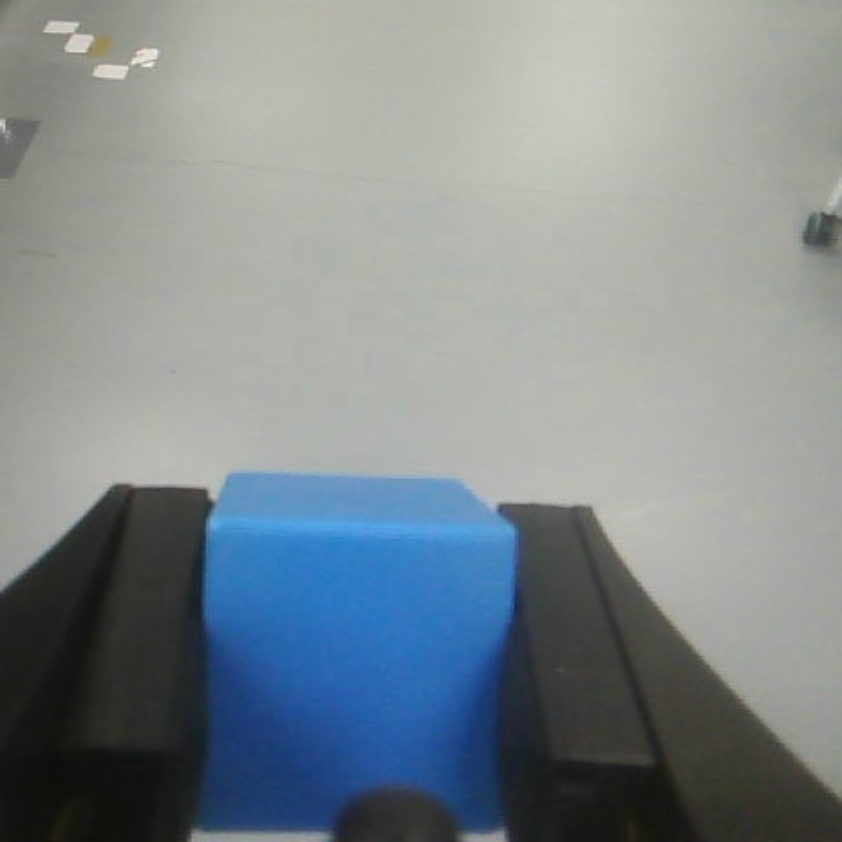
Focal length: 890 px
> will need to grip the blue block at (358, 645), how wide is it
3 centimeters.
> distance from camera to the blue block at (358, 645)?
9 centimeters.
